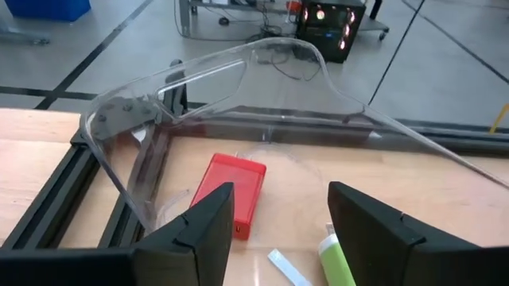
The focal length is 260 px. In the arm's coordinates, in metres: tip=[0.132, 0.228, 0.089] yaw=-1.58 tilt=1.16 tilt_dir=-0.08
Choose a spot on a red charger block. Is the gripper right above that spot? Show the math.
Red charger block: pixel (235, 170)
Where the gripper would land: (247, 276)
Gap right in the picture ≈ -0.016 m
Gap up in the picture ≈ 0.070 m
Picture right, in the arm's axes = (cos(yaw), sin(yaw)) = (cos(-1.58), sin(-1.58)) = (-0.009, -1.000)
Picture up, in the arm's axes = (-sin(yaw), cos(yaw)) = (1.000, -0.009)
Move = gap right · picture right + gap up · picture up = -0.016 · (-0.009, -1.000) + 0.070 · (1.000, -0.009) = (0.070, 0.015) m
New position = tip + move = (0.132, 0.228) + (0.070, 0.015) = (0.202, 0.243) m
Distance to move = √(0.070² + 0.015²) = 0.072 m
Lined up (within 0.02 m)? 0.072 ≥ 0.02, so no
